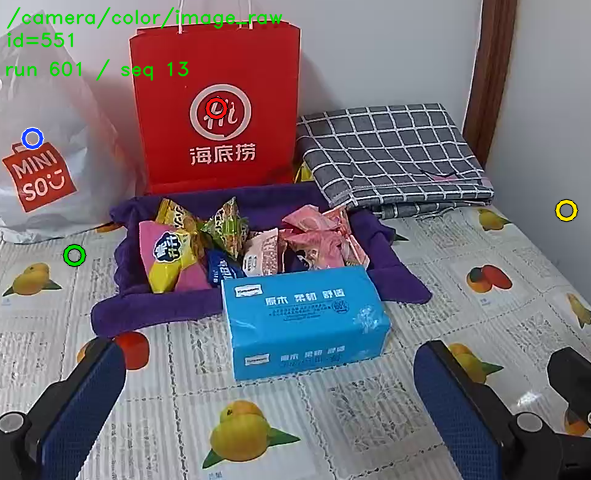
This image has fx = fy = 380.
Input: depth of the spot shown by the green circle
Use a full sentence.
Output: The distance between the lens and the spot shown by the green circle is 46.4 centimetres.
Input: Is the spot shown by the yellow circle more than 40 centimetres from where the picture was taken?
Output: yep
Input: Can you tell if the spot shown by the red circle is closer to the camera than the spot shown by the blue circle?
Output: nope
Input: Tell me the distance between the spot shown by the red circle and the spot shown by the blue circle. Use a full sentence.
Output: The real-world distance between the spot shown by the red circle and the spot shown by the blue circle is approximately 25.2 centimetres.
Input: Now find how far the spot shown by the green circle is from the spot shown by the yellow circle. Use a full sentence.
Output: The distance separating the spot shown by the yellow circle and the spot shown by the green circle is roughly 86.7 centimetres.
